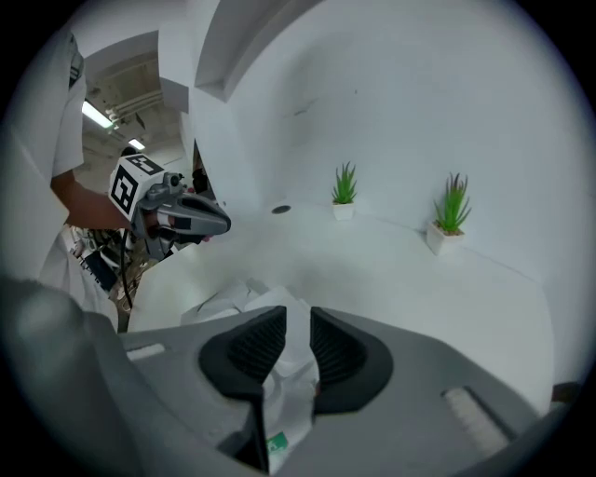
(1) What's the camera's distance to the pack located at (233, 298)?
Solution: 153 millimeters
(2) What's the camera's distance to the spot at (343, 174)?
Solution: 287 millimeters
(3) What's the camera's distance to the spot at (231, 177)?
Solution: 786 millimeters
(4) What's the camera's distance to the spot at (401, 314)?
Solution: 137 millimeters
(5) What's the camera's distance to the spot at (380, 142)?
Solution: 225 millimeters
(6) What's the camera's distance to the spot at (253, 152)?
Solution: 626 millimeters
